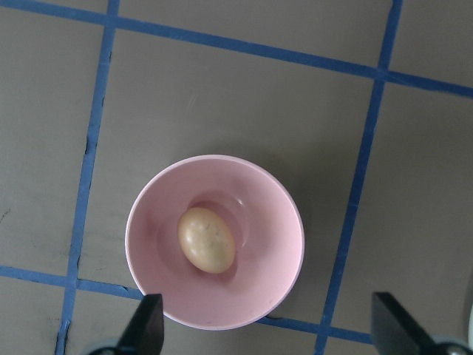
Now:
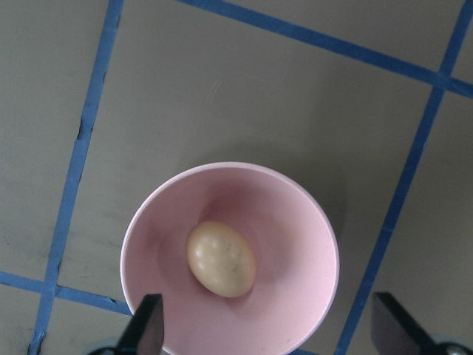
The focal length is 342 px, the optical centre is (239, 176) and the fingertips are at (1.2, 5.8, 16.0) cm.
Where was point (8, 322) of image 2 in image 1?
[39, 314]
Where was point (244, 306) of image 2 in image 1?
[231, 281]
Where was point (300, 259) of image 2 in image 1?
[275, 236]
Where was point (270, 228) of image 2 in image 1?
[247, 211]
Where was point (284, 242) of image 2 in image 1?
[260, 222]
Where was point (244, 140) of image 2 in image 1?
[221, 140]
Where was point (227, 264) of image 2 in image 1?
[211, 244]
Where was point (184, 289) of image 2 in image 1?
[181, 270]
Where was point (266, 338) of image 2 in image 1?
[251, 304]
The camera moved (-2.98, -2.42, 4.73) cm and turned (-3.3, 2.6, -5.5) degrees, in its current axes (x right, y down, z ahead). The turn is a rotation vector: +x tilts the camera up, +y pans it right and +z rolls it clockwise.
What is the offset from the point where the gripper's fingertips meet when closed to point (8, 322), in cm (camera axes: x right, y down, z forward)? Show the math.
Same point in image 1: (39, 314)
Lens distortion: small
With the camera's turn undone = (39, 314) rotated by (3.3, -2.6, 5.5) degrees = (10, 275)
Shift in y = 275 - 322 = -47 px
Pixels from centre = 275 - 176 = 99 px
Depth = (focal length * move down - pixels from centre * move ahead) / shift = (342 * (-2.42) - 99 * 4.73) / (-47) = (-827.64 - 468.27) / (-47) = -1295.91 / (-47) = 27.6 cm
Right of the camera ~ -18.8 cm
Down from the camera ~ 11.9 cm
Offset = (right, down, depth) - fingertips = (-18.8, 11.9, 27.6) - (1.2, 5.8, 16.0) = (-20.0, 6.1, 11.6) cm
Between the fingers? no
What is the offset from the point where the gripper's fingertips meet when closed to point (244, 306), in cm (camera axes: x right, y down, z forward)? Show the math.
Same point in image 1: (231, 281)
Lens distortion: small
With the camera's turn undone = (231, 281) rotated by (3.3, -2.6, 5.5) degrees = (207, 258)
Shift in y = 258 - 306 = -48 px
Pixels from centre = 258 - 176 = 82 px
Depth = (focal length * move down - pixels from centre * move ahead) / shift = (342 * (-2.42) - 82 * 4.73) / (-48) = (-827.64 - 387.86) / (-48) = -1215.5 / (-48) = 25.3 cm
Right of the camera = (x - centre x) * depth / focal length = (244 - 239) * 25.3 / 342 = 0.4 cm
Down from the camera = (y - centre y) * depth / focal length = (306 - 176) * 25.3 / 342 = 9.6 cm
Offset = (right, down, depth) - fingertips = (0.4, 9.6, 25.3) - (1.2, 5.8, 16.0) = (-0.8, 3.8, 9.3) cm
Between the fingers? no
